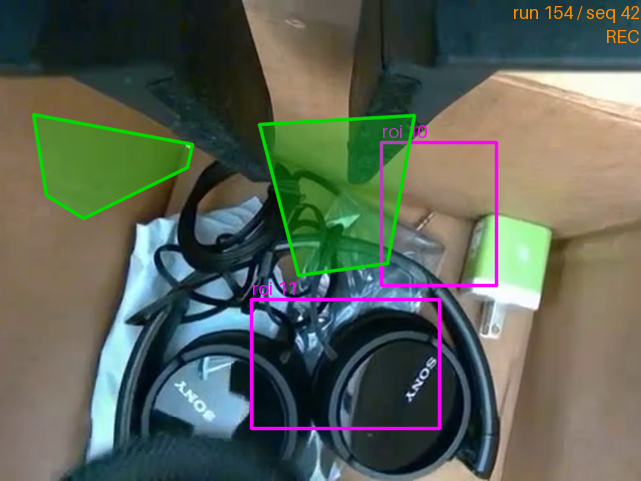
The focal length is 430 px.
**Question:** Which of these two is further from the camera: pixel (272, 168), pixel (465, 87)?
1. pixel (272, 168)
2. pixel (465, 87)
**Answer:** 1.

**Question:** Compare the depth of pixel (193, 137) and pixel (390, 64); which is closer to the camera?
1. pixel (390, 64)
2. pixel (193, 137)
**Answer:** 1.

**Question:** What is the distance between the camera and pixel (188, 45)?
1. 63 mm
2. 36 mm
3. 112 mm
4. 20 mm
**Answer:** 1.

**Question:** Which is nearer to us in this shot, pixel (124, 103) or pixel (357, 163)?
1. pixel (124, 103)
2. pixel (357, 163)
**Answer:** 1.

